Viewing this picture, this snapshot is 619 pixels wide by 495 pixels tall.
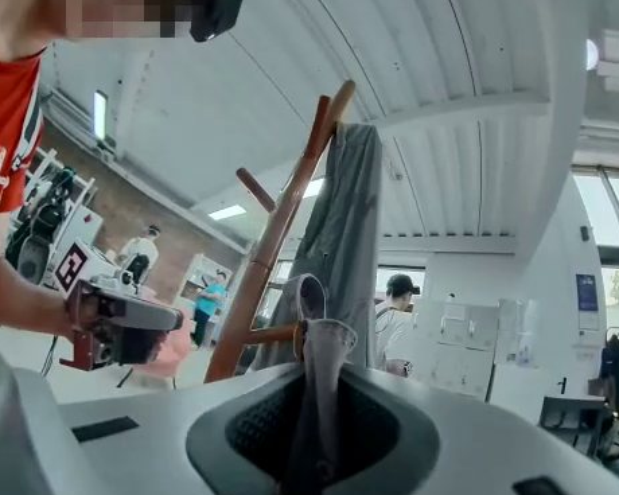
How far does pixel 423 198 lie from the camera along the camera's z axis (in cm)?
210.0

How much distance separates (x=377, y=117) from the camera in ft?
4.885

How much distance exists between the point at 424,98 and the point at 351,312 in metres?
1.723

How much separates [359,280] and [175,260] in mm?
4706

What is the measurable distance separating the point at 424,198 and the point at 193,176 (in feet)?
11.881

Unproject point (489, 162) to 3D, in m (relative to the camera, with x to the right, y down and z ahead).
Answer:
(1.579, -0.779, 1.353)

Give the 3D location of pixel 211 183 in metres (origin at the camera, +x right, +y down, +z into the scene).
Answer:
(-1.697, -1.110, 3.300)

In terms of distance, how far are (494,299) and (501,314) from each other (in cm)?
59.0

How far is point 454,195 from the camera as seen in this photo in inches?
73.44

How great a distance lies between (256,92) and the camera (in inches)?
62.80

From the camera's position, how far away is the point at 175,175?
3385mm

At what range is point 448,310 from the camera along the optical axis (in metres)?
1.782

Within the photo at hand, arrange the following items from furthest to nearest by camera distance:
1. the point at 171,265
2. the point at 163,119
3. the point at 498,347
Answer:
1. the point at 171,265
2. the point at 163,119
3. the point at 498,347

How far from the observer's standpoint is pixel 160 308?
18.4 cm

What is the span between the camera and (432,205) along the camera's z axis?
212.7 cm

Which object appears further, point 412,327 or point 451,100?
point 412,327

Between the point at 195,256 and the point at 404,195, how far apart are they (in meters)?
4.263

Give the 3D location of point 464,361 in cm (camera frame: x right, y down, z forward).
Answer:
(146.1, 107.8, 145.9)

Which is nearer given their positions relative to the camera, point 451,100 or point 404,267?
point 451,100

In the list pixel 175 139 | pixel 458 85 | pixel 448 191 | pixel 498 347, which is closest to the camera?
pixel 458 85

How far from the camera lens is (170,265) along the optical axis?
3.854 m

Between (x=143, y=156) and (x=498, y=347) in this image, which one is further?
(x=143, y=156)

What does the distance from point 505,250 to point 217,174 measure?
13.874 ft
